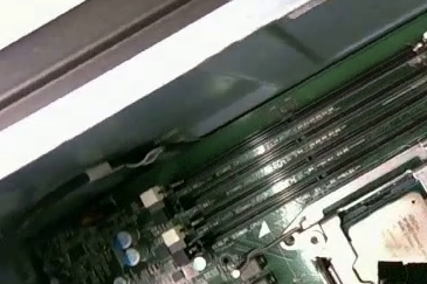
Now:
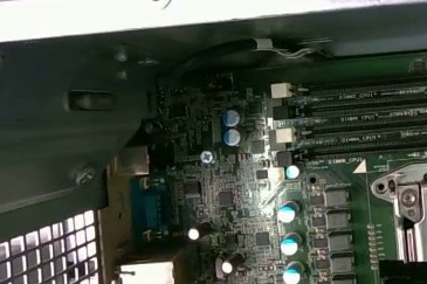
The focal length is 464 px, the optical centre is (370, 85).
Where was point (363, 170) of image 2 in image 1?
[266, 230]
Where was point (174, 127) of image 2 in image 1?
[81, 269]
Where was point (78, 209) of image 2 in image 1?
out of view
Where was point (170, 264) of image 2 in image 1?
out of view
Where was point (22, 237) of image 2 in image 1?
out of view
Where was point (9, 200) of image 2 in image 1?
out of view
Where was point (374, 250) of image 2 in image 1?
out of view
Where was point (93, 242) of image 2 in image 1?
out of view
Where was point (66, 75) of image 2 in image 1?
out of view
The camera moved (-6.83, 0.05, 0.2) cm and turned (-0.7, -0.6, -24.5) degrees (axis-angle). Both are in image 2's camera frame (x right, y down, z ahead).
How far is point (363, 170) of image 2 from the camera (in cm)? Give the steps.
Same point in image 1: (266, 230)
Lens distortion: small
Corrected for the turn = (266, 230) rotated by (0.7, 0.6, 24.5) degrees = (222, 169)
Disparity in x = 222 - 363 = -141 px
Pixels from centre = 222 - 370 = -148 px
Depth = (focal length * move right - pixels from centre * move ahead) / disparity = (464 * (-6.83) - (-148) * 0.2) / (-141) = (-3169.12 - (-29.6)) / (-141) = -3139.52 / (-141) = 22.3 cm
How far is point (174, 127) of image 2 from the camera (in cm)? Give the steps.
Same point in image 1: (81, 269)
Lens distortion: too large to triangulate
Estimated depth ~ 22.4 cm
